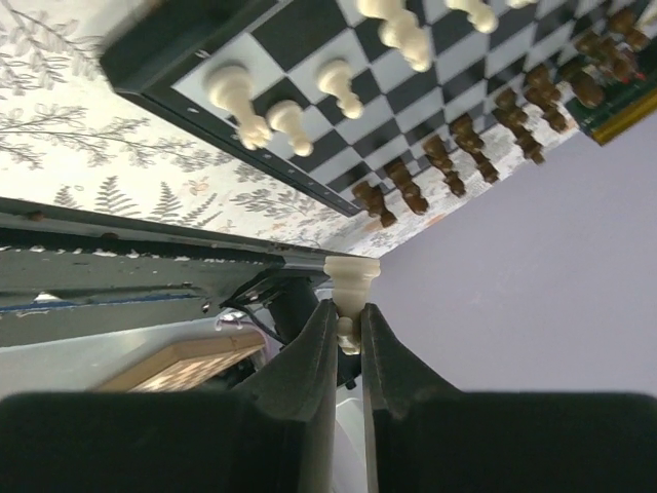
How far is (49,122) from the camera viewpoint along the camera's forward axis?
16.8 cm

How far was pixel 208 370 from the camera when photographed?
737 millimetres

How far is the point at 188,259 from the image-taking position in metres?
0.346

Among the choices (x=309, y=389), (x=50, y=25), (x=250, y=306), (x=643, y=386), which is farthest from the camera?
(x=643, y=386)

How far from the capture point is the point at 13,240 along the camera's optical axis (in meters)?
0.222

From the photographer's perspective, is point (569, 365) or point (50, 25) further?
point (569, 365)

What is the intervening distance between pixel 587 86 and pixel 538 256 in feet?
1.550

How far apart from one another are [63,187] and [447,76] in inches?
8.07

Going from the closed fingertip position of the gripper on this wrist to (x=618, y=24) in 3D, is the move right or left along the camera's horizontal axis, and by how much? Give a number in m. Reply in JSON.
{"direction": "right", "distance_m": 0.195}

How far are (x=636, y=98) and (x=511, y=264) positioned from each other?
41.3cm

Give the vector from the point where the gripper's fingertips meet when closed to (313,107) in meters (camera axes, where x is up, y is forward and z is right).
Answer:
(0.087, 0.064, -0.015)

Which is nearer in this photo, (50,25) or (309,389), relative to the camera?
(309,389)

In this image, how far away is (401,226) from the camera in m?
0.651

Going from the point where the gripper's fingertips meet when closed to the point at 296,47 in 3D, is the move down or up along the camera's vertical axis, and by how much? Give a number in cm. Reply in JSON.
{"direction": "up", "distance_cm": 9.6}

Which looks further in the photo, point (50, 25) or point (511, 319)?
point (511, 319)

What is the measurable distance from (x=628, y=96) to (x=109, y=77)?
0.434m

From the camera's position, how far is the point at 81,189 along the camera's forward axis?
212 mm

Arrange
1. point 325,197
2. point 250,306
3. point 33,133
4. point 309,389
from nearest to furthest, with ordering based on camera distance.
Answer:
1. point 309,389
2. point 33,133
3. point 325,197
4. point 250,306

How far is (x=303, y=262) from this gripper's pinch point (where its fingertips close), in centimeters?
38.0

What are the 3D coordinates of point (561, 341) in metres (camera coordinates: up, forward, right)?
(-0.163, 0.729, 0.400)

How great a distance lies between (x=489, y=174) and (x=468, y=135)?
3.6 centimetres

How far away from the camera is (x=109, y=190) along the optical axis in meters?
0.223

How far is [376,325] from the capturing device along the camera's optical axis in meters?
0.112

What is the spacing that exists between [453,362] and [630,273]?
1.097ft

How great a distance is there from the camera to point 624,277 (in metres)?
0.695

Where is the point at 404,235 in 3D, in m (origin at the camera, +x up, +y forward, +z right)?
(0.018, 0.718, 0.126)

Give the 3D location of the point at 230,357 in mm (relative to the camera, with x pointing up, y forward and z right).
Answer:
(-182, 728, -158)
